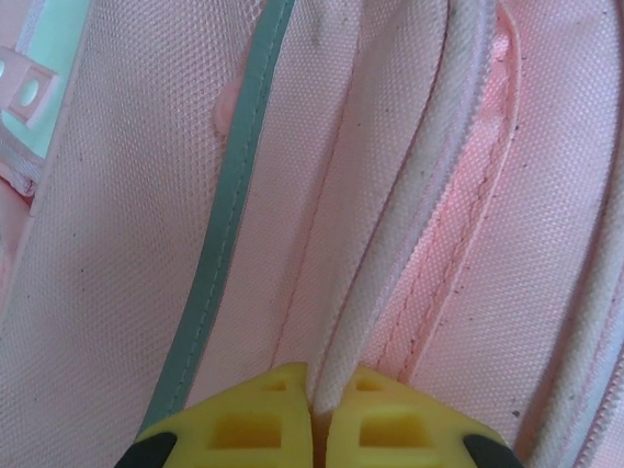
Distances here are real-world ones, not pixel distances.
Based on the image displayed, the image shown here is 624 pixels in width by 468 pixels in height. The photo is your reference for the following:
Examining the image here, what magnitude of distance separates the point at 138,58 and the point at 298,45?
0.047m

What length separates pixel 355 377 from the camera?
0.084 metres

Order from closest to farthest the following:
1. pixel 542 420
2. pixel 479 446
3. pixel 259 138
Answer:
pixel 479 446 → pixel 542 420 → pixel 259 138

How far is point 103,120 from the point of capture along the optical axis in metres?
0.125

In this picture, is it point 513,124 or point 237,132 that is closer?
point 513,124

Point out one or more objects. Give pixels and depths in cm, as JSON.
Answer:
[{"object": "bag", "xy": [131, 236], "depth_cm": 12.0}]

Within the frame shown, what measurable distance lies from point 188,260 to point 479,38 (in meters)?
0.085

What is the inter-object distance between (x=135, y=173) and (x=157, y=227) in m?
0.017

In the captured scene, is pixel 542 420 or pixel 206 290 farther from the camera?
pixel 206 290

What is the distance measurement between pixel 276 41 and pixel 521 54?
5.7 cm

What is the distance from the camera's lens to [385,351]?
0.293ft

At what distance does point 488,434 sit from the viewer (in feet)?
0.210

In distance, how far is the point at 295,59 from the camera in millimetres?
106

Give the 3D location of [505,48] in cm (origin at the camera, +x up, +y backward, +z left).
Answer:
(3.9, -9.1, -4.1)

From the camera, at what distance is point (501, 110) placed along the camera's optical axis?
91 mm

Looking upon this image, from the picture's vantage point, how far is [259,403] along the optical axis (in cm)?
7.4

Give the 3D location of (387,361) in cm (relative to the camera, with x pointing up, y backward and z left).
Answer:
(-2.6, -8.9, -1.5)

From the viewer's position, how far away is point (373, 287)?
7.9 centimetres
